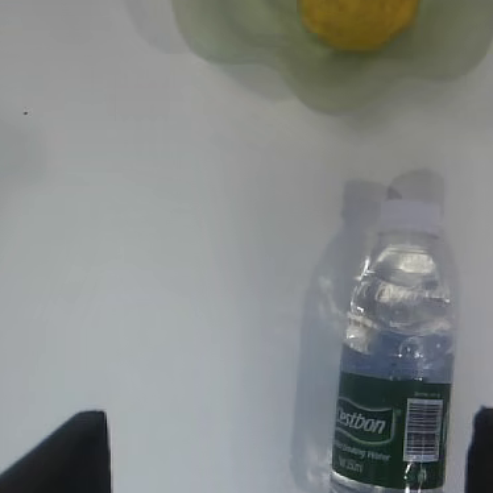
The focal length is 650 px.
If a tool sits on the left side of the bottle seen at (397,360) in the camera's view and pushes it sideways, will the bottle seen at (397,360) move away from the gripper?
Answer: yes
If the gripper needs to reach the bottle seen at (397,360), does it go left or right from the camera's viewpoint?
Answer: right
